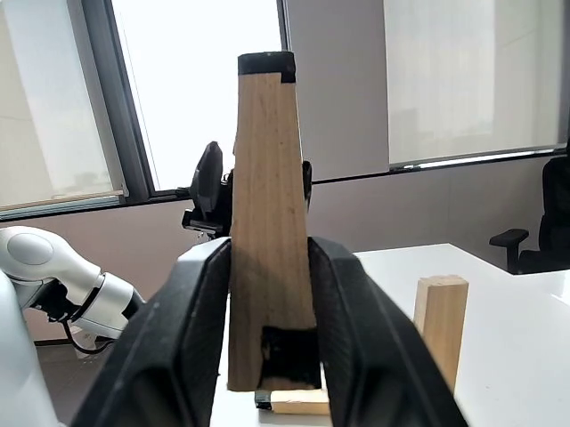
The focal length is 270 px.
Question: Set the gripper width for the wooden stick: how wide is it?
Answer: about 2.9 cm

Question: The wooden stick — depth?
Answer: about 10.5 cm

Question: Next: overall length of the wooden stick.
Answer: about 14.1 cm

